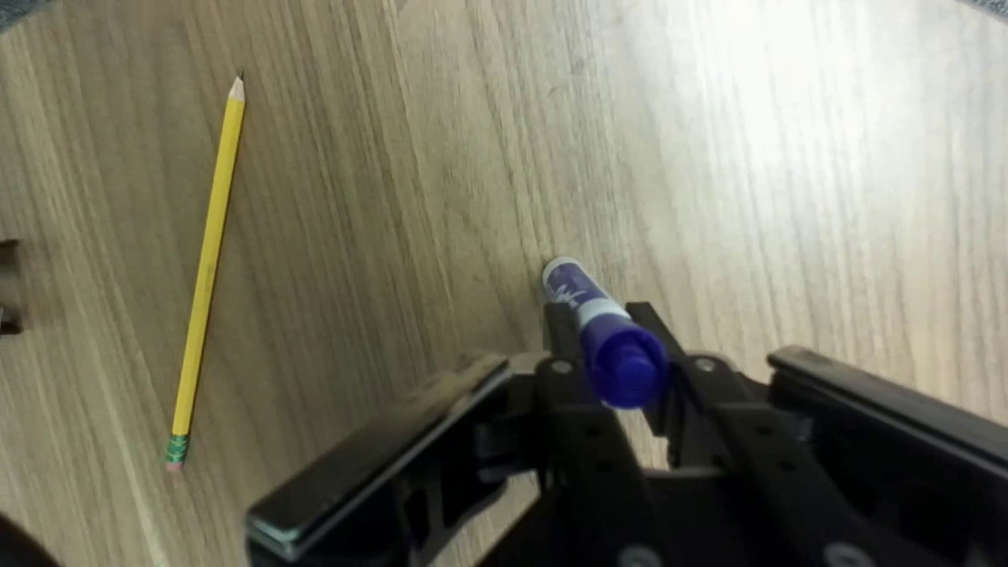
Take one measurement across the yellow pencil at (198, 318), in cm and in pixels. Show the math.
True size ≈ 19.2 cm
Endpoints: (173, 470), (240, 74)
Apparent size = √((240 − 173)² + (470 − 74)²) = 402 px
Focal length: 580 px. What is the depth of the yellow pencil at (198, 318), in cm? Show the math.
Depth = focal length × true size ÷ apparent size = 580 × 19.2 ÷ 402 = 27.7 cm
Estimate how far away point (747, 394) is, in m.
0.12
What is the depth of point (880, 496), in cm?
10.2
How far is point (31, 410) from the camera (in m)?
0.29
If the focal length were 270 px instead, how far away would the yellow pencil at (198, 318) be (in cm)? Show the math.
Depth = focal length × true size ÷ apparent size = 270 × 19.2 ÷ 402 = 12.9 cm
